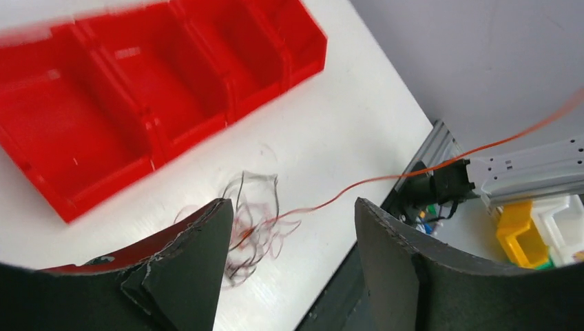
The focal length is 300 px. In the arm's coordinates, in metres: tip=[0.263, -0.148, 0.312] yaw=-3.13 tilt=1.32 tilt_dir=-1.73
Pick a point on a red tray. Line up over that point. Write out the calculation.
Red tray: at (142, 76)
Spot straight below the gripper: (172, 256)
Offset right in the picture ~ -0.079 m
Offset up in the picture ~ 0.237 m
Picture right, in the arm's axes = (cos(yaw), sin(yaw)) = (cos(-3.13), sin(-3.13)) = (-1.000, -0.012)
Picture up, in the arm's axes = (-sin(yaw), cos(yaw)) = (0.012, -1.000)
Move = offset right * picture right + offset up * picture up = -0.079 * (-1.000, -0.012) + 0.237 * (0.012, -1.000) = (0.082, -0.236) m
New position = tip + move = (0.263, -0.148) + (0.082, -0.236) = (0.345, -0.384) m
Length of the move = sqrt(0.082**2 + (-0.236)**2) = 0.250 m
Lined up already (within 0.02 m)? 0.250 >= 0.02, so no
